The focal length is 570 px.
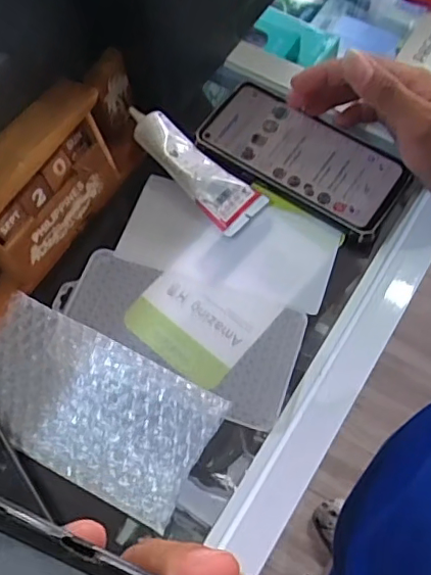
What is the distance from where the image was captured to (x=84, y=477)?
365 mm

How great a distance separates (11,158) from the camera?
1.225ft

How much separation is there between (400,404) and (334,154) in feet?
3.456

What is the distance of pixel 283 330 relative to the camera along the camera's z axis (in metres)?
0.401

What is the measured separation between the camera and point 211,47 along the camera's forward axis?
0.489m

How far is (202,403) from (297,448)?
69 mm

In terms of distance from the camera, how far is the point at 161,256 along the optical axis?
430 millimetres

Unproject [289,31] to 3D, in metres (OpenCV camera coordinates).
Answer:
(0.095, -0.328, 0.745)

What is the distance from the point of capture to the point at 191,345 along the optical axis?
404 mm

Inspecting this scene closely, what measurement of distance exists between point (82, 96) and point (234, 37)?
170 mm

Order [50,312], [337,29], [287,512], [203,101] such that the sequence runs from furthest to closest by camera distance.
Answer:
[337,29] → [203,101] → [50,312] → [287,512]

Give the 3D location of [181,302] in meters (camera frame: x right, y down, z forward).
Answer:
(-0.025, 0.011, 0.416)

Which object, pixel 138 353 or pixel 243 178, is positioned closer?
pixel 138 353

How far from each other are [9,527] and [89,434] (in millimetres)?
226

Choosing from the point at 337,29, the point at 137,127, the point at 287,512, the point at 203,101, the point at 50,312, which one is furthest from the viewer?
the point at 337,29

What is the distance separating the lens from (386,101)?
366mm

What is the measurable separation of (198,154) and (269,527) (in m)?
0.272

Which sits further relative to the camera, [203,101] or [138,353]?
[203,101]

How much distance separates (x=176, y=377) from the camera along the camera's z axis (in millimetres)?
379

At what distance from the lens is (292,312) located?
0.404m

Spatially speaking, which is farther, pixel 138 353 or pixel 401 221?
pixel 401 221

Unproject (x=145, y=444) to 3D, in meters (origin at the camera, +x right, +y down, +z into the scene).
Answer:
(-0.045, 0.100, 0.365)

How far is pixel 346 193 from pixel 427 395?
109.1 centimetres
